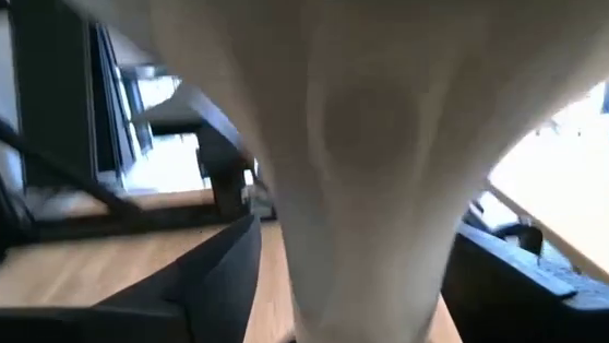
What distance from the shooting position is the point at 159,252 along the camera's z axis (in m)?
0.530

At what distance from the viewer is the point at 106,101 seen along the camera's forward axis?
258.2 centimetres

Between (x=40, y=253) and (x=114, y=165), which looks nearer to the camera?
(x=40, y=253)

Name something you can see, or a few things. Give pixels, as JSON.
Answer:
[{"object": "bulb", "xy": [367, 167]}]

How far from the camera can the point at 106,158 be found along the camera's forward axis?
105.50 inches

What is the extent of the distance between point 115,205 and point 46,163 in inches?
4.50

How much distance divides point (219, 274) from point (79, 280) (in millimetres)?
517

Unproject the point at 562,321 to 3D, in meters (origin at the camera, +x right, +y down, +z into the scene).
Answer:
(0.041, 0.024, 0.055)

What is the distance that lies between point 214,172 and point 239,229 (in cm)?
47.0

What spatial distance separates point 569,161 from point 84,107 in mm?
2697

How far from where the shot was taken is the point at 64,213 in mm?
643

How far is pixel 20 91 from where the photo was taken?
2474mm

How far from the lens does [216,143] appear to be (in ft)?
1.742

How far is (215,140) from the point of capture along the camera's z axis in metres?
0.530

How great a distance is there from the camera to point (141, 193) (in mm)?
715

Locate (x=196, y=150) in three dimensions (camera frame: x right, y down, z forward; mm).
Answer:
(-162, -32, 538)

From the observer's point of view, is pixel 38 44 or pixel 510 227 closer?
pixel 510 227
